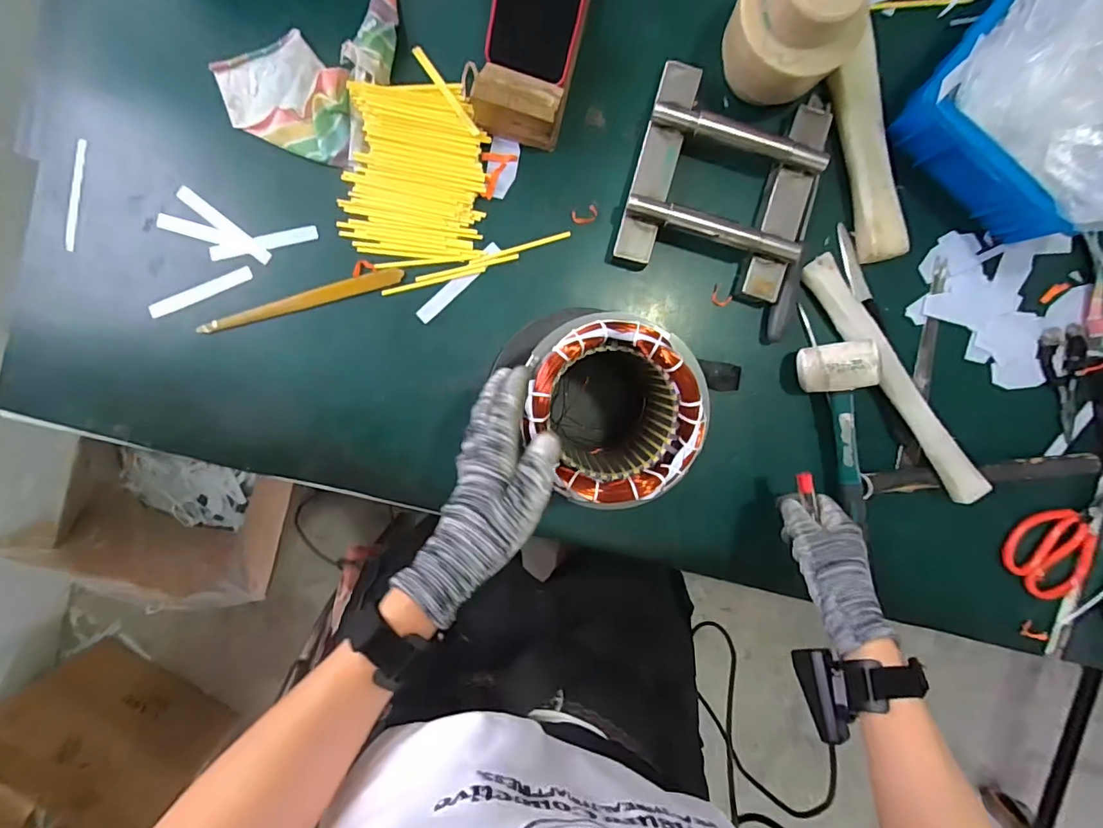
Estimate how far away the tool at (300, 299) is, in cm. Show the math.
Edge pixels: (197, 328), (404, 273)
Real size parallel to the image plane ≈ 22.4 cm
Size in the image = √((404 - 197)² + (328 - 273)²) = 214 px
Focal length ≈ 510 px
Depth = focal length · real size / size in the image = 510 · 22.4 / 214 = 53.4 cm
